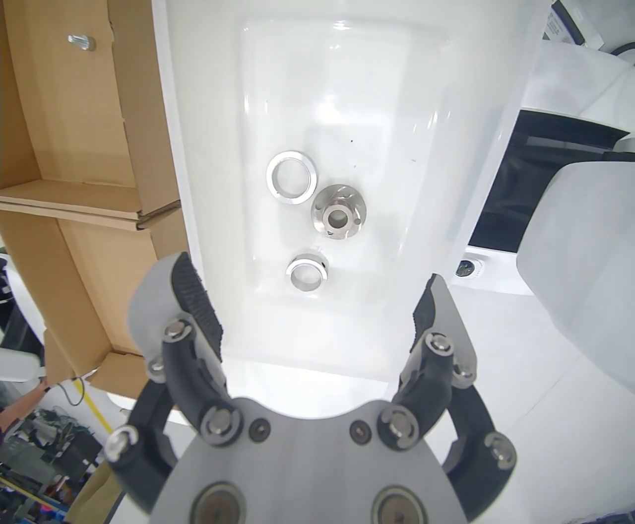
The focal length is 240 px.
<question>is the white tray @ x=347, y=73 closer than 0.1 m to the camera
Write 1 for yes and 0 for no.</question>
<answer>0</answer>
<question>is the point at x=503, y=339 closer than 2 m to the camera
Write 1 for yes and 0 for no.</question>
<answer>1</answer>
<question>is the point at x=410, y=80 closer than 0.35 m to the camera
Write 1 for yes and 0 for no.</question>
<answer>1</answer>
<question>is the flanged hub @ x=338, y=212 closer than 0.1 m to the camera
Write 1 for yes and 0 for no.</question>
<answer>0</answer>
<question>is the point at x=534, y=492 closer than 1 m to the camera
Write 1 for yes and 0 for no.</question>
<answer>0</answer>
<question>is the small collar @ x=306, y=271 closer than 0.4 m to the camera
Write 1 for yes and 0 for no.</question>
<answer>1</answer>
